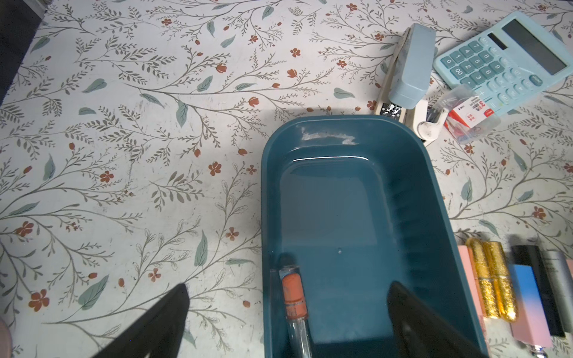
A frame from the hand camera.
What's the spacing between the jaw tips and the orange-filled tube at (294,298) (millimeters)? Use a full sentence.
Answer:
The gap from the gripper tips to the orange-filled tube at (294,298) is around 110mm.
